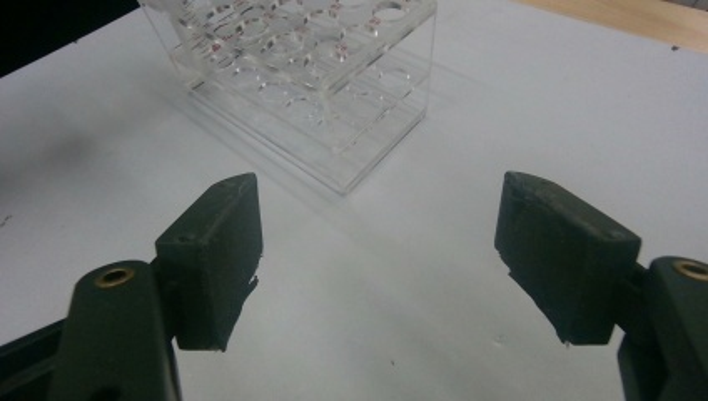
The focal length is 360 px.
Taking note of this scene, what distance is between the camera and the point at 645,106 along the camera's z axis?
0.220m

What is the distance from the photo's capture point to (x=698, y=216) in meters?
0.177

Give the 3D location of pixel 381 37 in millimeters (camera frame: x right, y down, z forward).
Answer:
(12, -71, 159)

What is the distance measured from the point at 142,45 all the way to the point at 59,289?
216 mm

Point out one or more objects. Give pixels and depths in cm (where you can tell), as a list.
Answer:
- white table (468, 151): 21.2 cm
- clear rack (334, 92)

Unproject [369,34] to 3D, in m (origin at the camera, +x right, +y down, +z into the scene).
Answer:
(0.007, -0.076, 0.165)

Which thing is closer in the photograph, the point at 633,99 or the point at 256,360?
the point at 256,360

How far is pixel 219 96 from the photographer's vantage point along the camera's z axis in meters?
0.246

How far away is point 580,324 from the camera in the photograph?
0.076 metres

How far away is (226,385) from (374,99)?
168 mm

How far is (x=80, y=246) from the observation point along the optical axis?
0.645 ft

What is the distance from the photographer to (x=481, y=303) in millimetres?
163

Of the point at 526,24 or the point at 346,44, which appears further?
the point at 526,24

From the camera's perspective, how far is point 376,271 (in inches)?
6.92

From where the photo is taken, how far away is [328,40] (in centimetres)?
16.5

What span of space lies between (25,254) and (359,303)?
184 mm

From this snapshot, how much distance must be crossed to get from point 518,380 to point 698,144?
0.567ft

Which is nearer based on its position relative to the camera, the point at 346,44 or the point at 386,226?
the point at 346,44
